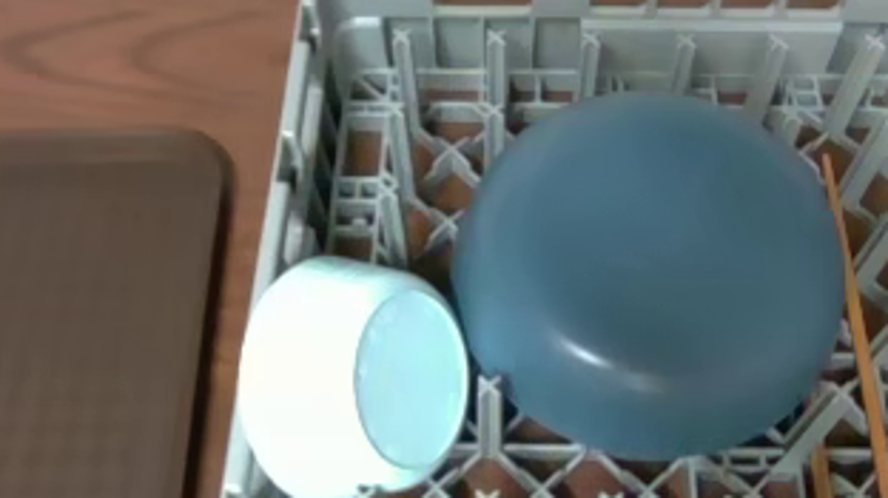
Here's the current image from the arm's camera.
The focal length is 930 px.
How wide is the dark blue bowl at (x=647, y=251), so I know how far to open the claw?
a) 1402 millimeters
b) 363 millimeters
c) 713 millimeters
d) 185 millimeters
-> d
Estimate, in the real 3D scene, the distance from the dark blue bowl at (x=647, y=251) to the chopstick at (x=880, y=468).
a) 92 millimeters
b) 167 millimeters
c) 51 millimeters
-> b
